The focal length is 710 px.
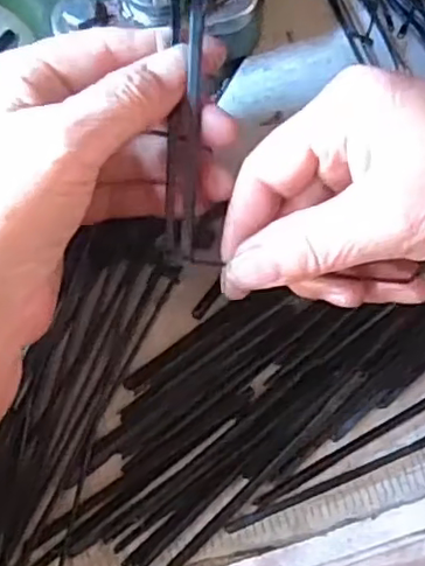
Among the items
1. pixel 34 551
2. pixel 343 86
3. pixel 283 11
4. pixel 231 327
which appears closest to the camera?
pixel 343 86

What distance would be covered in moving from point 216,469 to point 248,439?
1.6 cm

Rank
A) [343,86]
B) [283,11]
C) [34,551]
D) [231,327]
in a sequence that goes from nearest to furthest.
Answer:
1. [343,86]
2. [34,551]
3. [231,327]
4. [283,11]

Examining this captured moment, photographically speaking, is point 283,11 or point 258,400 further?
point 283,11

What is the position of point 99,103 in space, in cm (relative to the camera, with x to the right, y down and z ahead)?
(-3.3, -5.3, 21.2)

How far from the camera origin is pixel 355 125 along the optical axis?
0.21 meters

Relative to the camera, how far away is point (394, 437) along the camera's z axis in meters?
0.27

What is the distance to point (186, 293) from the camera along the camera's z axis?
0.913 ft

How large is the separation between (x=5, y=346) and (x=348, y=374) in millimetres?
129

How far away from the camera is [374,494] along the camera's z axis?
26.2 centimetres

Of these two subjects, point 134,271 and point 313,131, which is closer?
point 313,131

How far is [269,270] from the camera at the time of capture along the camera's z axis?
0.23m

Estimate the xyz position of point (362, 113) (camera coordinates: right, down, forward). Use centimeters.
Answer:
(4.5, -5.0, 21.2)

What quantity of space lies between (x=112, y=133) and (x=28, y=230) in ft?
0.13

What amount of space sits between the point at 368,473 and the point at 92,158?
0.15m

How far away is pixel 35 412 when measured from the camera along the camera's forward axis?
260mm

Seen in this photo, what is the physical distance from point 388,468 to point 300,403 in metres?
0.04

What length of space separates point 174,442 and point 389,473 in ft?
0.27

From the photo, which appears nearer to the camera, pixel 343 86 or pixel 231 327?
pixel 343 86

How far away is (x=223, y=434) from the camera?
26.4 centimetres

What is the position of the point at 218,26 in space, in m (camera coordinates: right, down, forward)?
(0.003, -0.100, 0.279)

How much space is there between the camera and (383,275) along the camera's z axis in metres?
0.23

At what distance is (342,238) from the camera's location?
212 millimetres
